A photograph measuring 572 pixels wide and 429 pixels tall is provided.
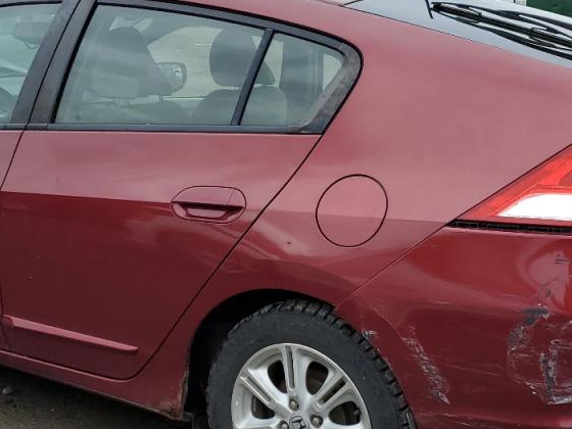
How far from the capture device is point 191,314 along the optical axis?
3.10 m

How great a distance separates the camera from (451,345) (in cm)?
267

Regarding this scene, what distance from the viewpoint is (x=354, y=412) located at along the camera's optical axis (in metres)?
2.97

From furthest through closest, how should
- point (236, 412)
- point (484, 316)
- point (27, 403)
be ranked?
point (27, 403) → point (236, 412) → point (484, 316)

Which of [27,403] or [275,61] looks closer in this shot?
[275,61]

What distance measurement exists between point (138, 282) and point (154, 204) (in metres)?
0.26

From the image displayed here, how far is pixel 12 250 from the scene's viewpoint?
3451mm

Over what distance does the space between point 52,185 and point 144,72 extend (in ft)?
1.57

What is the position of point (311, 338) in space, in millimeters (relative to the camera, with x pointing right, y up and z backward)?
(69, -347, -2868)

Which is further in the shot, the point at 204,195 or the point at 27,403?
the point at 27,403

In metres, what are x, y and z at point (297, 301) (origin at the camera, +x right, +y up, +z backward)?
(0.03, -0.25, -2.93)

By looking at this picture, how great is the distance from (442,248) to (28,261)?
1490 millimetres

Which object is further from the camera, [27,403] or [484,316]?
[27,403]

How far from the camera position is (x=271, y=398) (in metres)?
3.01

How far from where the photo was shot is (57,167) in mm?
3351

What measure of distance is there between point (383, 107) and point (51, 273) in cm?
127

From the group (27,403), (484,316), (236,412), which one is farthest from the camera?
(27,403)

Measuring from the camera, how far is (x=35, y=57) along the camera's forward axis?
359 centimetres

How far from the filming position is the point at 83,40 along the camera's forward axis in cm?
351

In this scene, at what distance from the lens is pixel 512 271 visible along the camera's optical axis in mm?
2584

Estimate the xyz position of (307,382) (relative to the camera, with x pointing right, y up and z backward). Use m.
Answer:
(0.06, -0.49, -2.97)

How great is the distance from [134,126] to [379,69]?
84cm

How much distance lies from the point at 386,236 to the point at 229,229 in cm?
50
